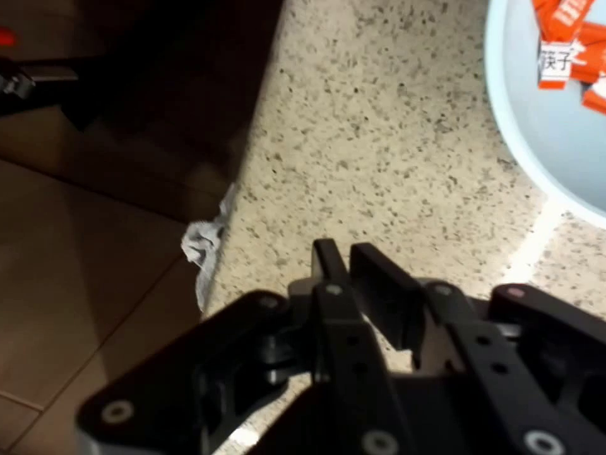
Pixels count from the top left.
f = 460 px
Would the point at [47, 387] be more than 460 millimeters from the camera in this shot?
Yes.
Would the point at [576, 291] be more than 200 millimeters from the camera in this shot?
Yes.
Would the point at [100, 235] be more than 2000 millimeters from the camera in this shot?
No.
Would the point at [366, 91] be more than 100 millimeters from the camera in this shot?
Yes.
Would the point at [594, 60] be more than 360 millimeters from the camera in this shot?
No.
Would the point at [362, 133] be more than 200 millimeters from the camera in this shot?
Yes.
